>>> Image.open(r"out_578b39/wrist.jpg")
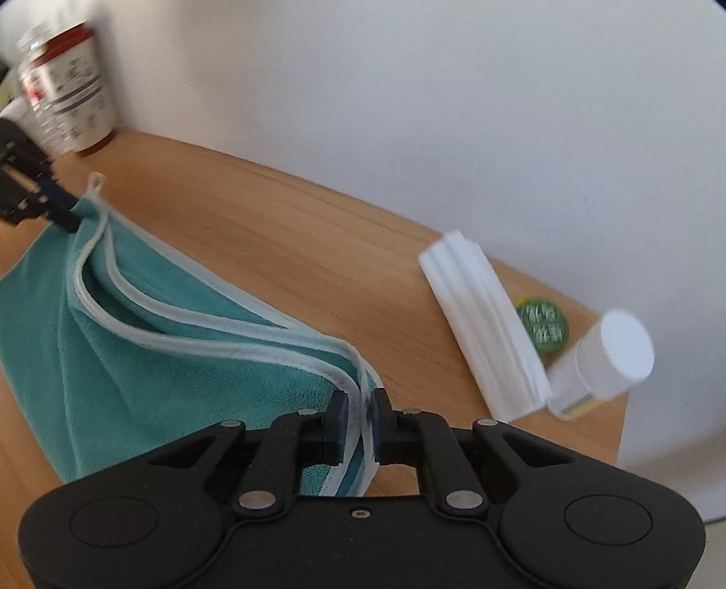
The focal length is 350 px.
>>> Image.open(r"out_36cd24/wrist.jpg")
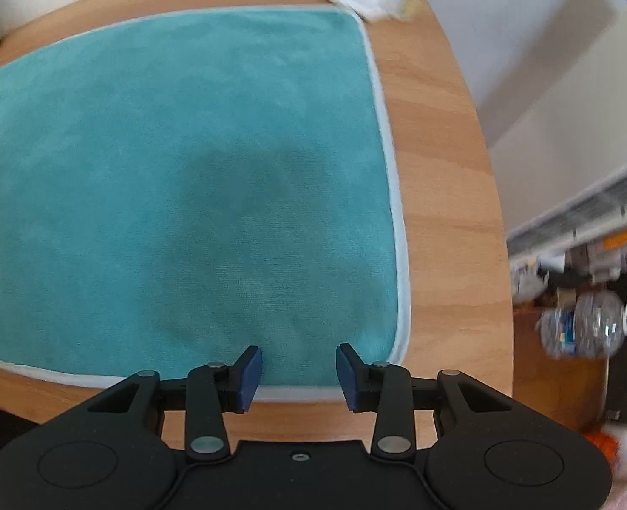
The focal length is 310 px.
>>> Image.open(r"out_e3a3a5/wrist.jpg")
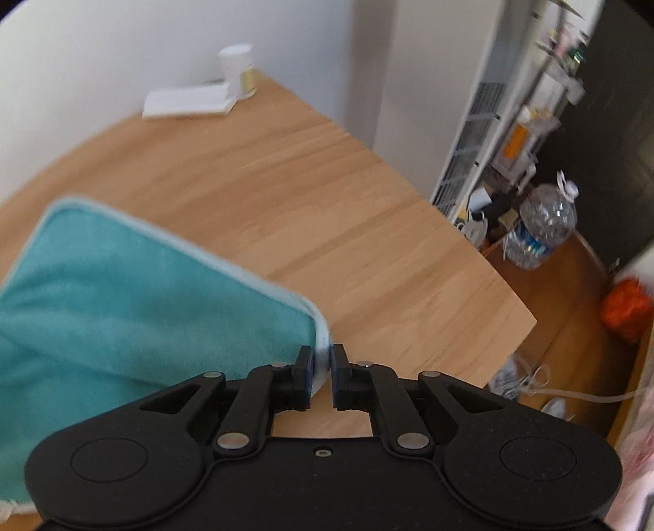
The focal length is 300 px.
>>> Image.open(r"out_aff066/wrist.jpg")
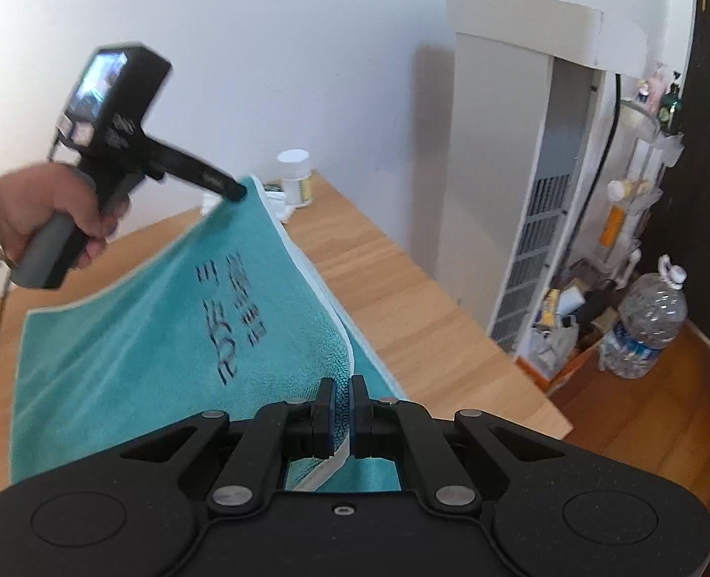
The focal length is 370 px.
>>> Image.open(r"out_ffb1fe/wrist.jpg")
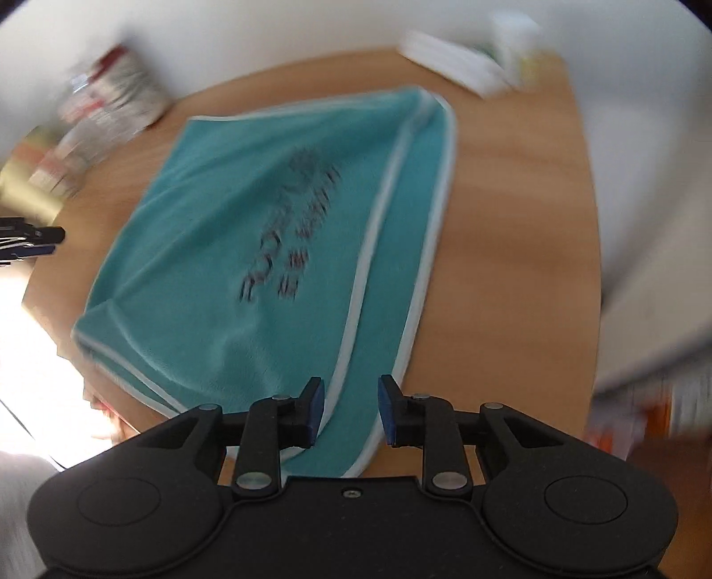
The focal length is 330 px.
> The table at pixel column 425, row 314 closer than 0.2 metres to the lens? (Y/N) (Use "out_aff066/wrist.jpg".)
N
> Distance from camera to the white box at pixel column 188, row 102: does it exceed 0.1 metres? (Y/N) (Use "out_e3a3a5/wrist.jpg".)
Y
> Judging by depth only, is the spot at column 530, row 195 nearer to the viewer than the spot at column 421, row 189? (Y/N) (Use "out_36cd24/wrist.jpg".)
N
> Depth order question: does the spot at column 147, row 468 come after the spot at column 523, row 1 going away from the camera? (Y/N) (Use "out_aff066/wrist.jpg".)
N
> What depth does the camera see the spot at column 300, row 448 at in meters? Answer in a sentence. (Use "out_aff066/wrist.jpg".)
Relative to the camera, the spot at column 300, row 448 sits at a depth of 0.090 metres.
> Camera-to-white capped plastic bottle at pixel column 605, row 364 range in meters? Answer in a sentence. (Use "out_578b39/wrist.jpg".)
Looking through the camera, the white capped plastic bottle at pixel column 605, row 364 is about 0.161 metres away.
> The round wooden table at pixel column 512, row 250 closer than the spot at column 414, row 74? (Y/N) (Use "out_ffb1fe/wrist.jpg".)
Y
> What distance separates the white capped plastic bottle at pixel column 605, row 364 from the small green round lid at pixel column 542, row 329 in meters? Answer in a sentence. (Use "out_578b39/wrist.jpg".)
The white capped plastic bottle at pixel column 605, row 364 and the small green round lid at pixel column 542, row 329 are 0.062 metres apart.
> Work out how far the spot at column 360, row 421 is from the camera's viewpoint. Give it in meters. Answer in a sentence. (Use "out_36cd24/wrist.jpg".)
The spot at column 360, row 421 is at a depth of 0.163 metres.
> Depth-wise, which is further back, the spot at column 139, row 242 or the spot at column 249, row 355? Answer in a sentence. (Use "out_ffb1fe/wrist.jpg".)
Comparing the spot at column 249, row 355 and the spot at column 139, row 242, the more distant object is the spot at column 139, row 242.
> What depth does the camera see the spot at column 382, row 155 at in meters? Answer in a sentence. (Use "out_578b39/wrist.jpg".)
From the look of it, the spot at column 382, row 155 is 0.262 metres from the camera.
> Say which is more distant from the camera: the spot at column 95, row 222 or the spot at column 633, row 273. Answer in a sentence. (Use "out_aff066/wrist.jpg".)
Measured from the camera, the farther of the spot at column 95, row 222 and the spot at column 633, row 273 is the spot at column 633, row 273.
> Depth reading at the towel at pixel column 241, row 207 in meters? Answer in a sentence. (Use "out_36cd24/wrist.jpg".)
From the look of it, the towel at pixel column 241, row 207 is 0.179 metres from the camera.
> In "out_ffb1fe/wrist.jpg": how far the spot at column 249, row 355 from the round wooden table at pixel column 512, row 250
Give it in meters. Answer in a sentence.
The segment joining the spot at column 249, row 355 and the round wooden table at pixel column 512, row 250 has a length of 0.206 metres.
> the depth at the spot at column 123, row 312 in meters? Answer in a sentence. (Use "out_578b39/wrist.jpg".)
From the lens, the spot at column 123, row 312 is about 0.182 metres away.
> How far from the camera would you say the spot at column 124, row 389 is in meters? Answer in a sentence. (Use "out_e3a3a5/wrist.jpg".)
The picture puts the spot at column 124, row 389 at a depth of 0.141 metres.
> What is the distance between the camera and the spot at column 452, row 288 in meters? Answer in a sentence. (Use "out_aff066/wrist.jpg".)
In camera coordinates, the spot at column 452, row 288 has a depth of 0.674 metres.
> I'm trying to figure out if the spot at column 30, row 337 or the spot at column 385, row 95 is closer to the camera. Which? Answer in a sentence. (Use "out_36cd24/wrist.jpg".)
When the spot at column 30, row 337 and the spot at column 385, row 95 are compared by distance to the camera, the closer is the spot at column 30, row 337.
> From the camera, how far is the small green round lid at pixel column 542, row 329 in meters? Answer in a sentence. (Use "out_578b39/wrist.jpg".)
The depth of the small green round lid at pixel column 542, row 329 is 0.220 metres.
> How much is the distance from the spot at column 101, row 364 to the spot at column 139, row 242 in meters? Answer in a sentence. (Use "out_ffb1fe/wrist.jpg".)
Between the spot at column 101, row 364 and the spot at column 139, row 242, the distance is 0.154 metres.
